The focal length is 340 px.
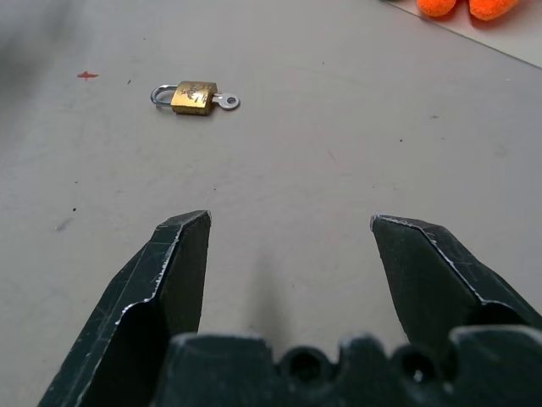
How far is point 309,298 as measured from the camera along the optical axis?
0.145 m

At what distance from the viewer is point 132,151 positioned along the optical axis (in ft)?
0.655

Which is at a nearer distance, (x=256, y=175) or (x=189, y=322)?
(x=189, y=322)

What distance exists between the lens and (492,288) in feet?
0.205

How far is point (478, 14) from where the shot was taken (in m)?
0.236

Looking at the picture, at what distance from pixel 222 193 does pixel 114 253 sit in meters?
0.060

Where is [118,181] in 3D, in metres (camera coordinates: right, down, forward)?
(-0.084, -0.013, 0.187)

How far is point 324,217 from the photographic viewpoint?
0.167 metres

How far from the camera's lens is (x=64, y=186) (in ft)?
0.614

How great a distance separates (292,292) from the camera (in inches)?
5.78

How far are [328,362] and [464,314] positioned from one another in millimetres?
27

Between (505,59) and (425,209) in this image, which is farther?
(505,59)

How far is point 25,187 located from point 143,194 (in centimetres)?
7.0

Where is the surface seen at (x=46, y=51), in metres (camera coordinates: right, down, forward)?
(-0.178, -0.121, 0.265)

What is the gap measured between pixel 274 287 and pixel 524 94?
19.3 centimetres

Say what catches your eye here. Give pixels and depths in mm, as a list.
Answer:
- slim silvery key (226,103): 216 mm

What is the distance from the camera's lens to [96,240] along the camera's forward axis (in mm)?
167

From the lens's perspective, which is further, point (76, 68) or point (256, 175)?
point (76, 68)
